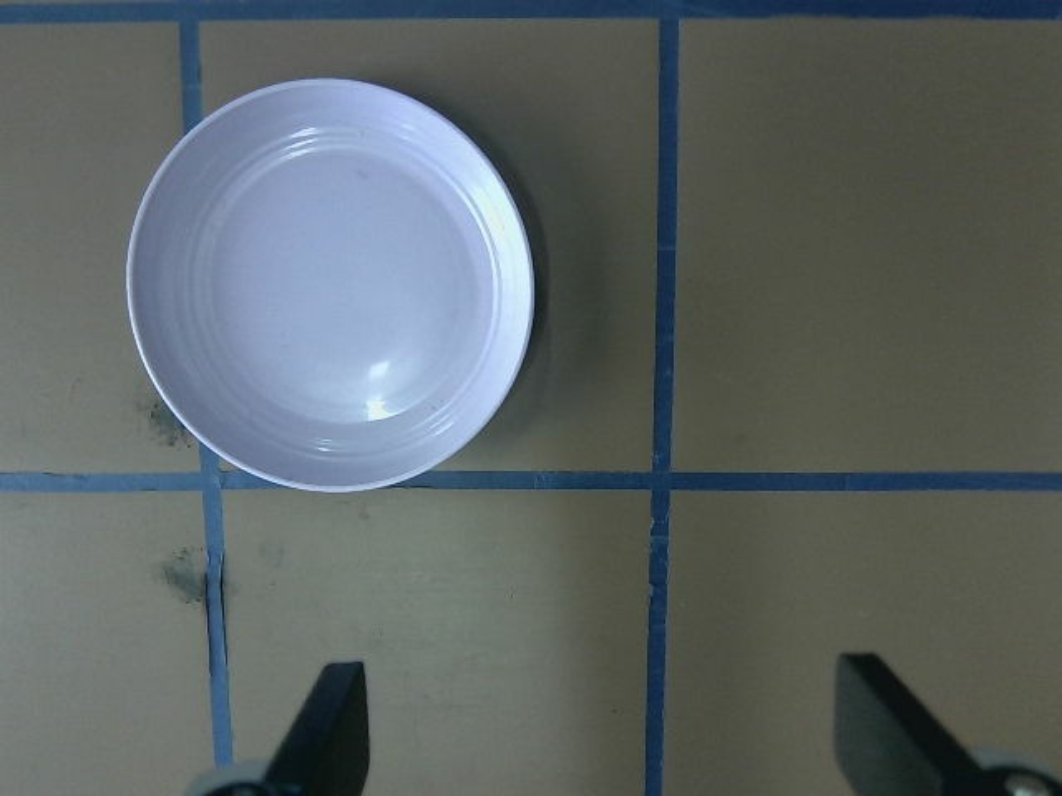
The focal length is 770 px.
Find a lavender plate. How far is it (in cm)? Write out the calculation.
Location: (334, 282)
Edge pixels: (330, 80), (330, 491)
Apparent span = 491 - 80 = 411 px
Real span ≈ 20.0 cm
Distance = focal length · real span / apparent span = 770 · 20.0 / 411 = 37.5 cm
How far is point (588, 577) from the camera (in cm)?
41.6
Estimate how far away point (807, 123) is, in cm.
39.0
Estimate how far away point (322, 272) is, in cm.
39.8
